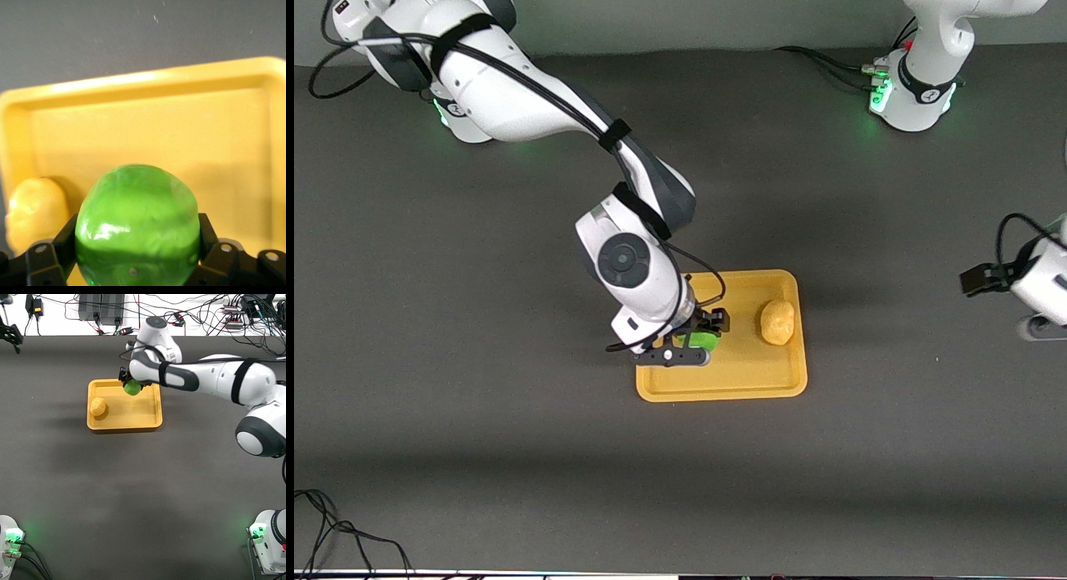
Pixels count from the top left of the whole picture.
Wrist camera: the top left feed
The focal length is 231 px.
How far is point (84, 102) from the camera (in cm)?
26.1
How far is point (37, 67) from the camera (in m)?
0.273
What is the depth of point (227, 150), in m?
0.236
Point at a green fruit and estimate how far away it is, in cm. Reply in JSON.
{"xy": [137, 223], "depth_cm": 11.6}
